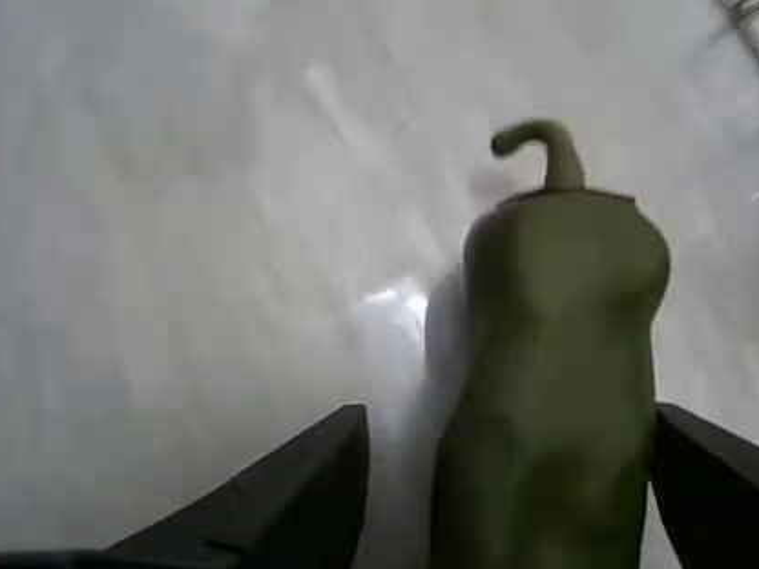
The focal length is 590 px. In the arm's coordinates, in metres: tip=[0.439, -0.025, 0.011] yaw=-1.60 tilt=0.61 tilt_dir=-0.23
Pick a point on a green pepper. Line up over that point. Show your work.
Green pepper: at (551, 383)
Where the gripper would land: (505, 431)
Offset right in the picture ≈ 0.003 m
Offset up in the picture ≈ 0.005 m
Picture right, in the arm's axes = (cos(yaw), sin(yaw)) = (cos(-1.60), sin(-1.60)) = (-0.029, -1.000)
Picture up, in the arm's axes = (-sin(yaw), cos(yaw)) = (1.000, -0.029)
Move = offset right × picture right + offset up × picture up = 0.003 × (-0.029, -1.000) + 0.005 × (1.000, -0.029) = (0.005, -0.003) m
New position = tip + move = (0.439, -0.025) + (0.005, -0.003) = (0.444, -0.028) m
Length of the move = √(0.005² + (-0.003)²) = 0.006 m
Lined up to begin with (within 0.02 m)? 0.006 < 0.02, so yes
